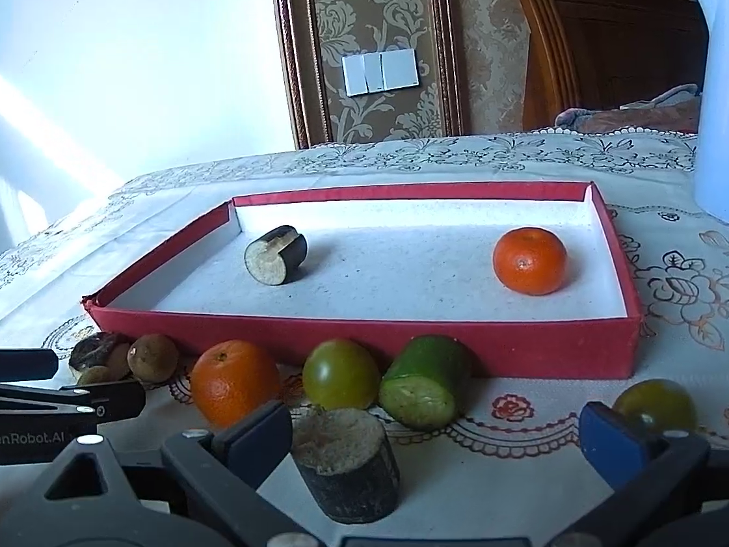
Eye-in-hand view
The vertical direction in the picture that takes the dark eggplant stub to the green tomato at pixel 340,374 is up.
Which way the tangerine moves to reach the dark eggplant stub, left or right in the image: left.
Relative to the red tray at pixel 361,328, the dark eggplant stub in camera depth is closer.
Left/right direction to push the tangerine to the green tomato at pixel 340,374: left.
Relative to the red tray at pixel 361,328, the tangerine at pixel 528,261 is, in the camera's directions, 84 millimeters right, 32 millimeters up and 51 millimeters forward.
